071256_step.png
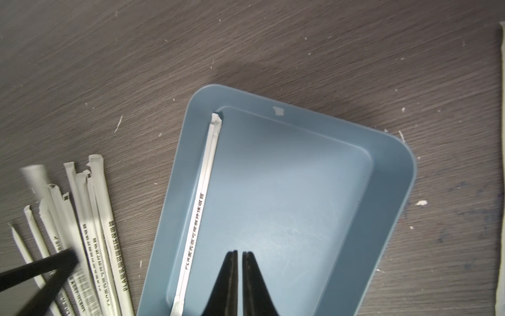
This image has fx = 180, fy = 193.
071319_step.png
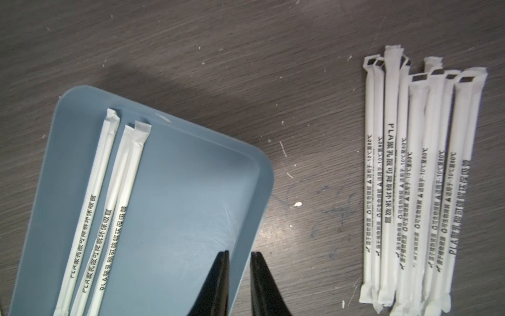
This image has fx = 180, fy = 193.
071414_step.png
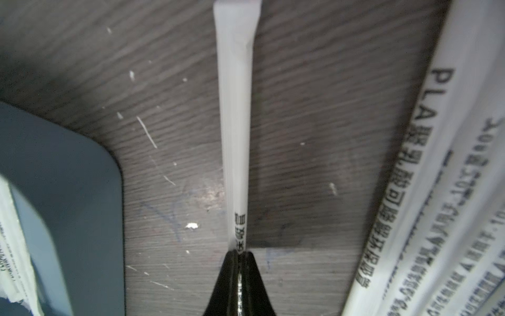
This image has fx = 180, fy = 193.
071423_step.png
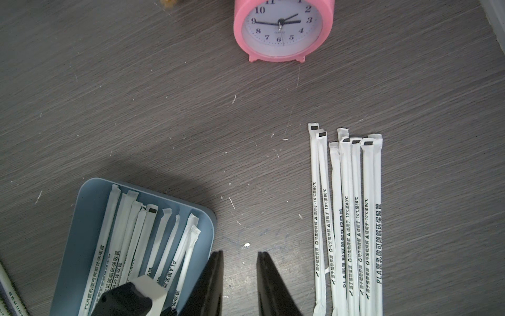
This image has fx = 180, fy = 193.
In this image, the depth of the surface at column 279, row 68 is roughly 24.3 cm.
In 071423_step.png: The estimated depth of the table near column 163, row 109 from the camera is 26.5 cm.
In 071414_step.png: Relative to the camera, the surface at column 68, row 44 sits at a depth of 8.0 cm.
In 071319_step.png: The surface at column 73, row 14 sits 17.6 cm from the camera.
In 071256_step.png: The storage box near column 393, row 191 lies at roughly 14.3 cm from the camera.
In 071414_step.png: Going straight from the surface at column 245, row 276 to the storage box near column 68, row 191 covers 8.6 cm.
